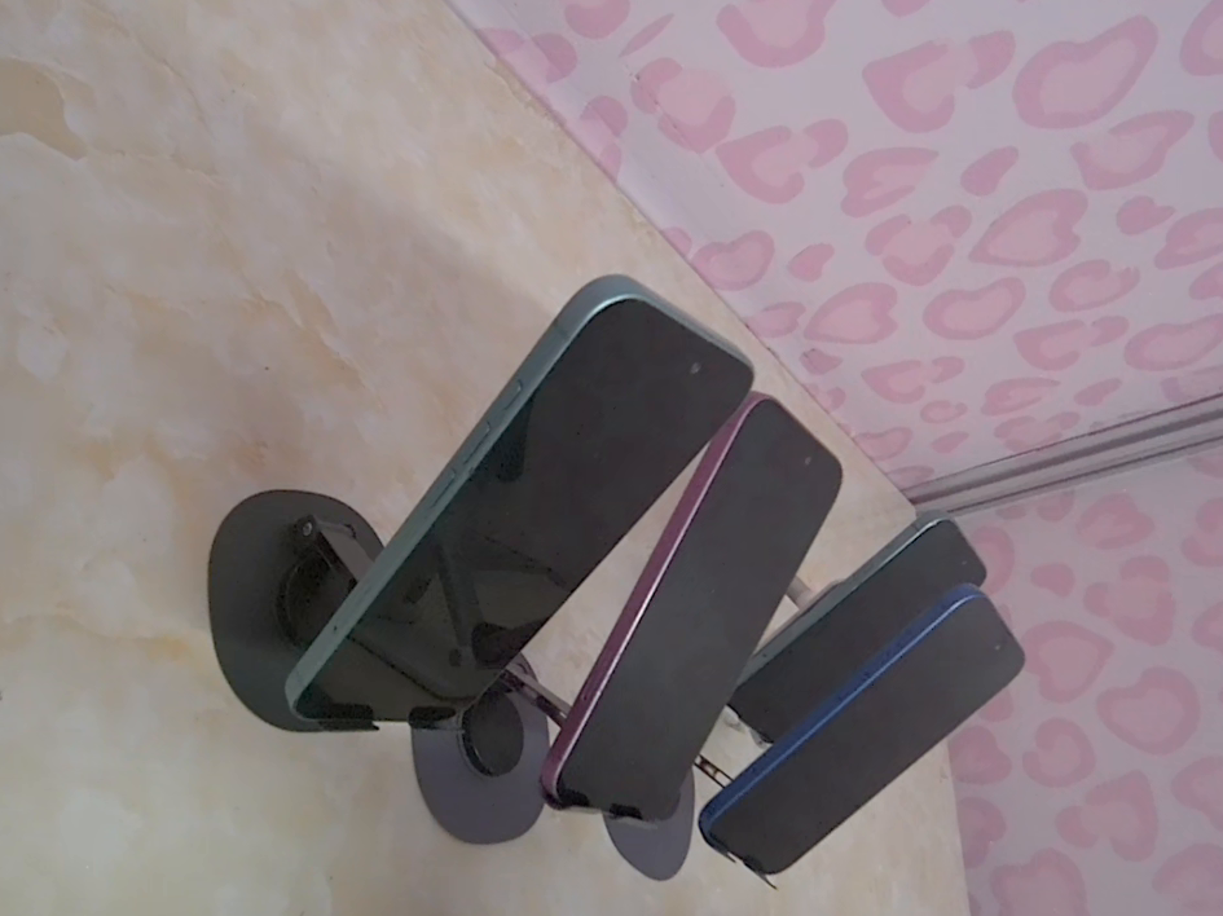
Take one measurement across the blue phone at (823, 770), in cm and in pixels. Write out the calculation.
Actual span ≈ 14.7 cm
Opposite edges: (728, 854), (1001, 617)
Apparent span = √((1001 - 728)² + (854 - 617)²) = 362 px
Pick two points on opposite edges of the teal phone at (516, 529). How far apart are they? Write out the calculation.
Actual span ≈ 14.6 cm
Opposite edges: (365, 723), (684, 316)
Apparent span = √((684 - 365)² + (723 - 316)²) = 517 px
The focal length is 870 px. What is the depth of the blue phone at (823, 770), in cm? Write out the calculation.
Distance from the camera = focal length · actual span / apparent span = 870 · 14.7 / 362 = 35.3 cm
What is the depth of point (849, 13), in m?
0.50
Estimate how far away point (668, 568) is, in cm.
28.7
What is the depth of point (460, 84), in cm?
46.5
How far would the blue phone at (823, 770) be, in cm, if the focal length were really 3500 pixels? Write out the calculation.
Distance from the camera = focal length · actual span / apparent span = 3500 · 14.7 / 362 = 142.1 cm
